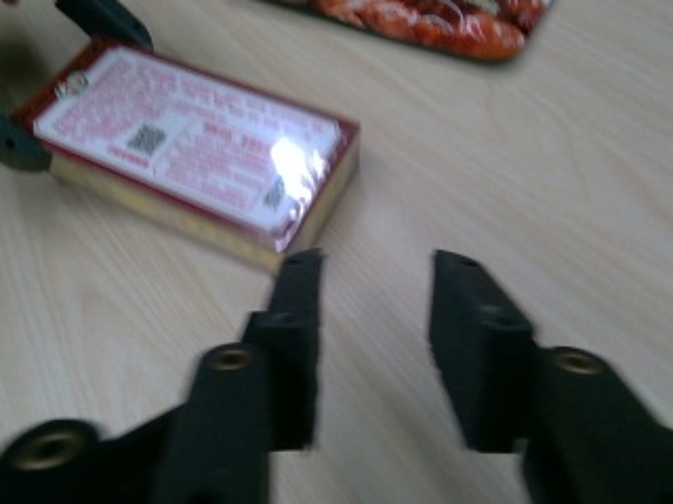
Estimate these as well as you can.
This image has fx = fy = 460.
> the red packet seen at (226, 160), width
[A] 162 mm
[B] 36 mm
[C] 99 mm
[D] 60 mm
[D]
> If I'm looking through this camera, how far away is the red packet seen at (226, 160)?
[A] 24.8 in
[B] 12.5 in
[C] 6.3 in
[C]
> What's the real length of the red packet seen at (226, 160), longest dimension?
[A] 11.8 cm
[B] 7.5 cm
[A]
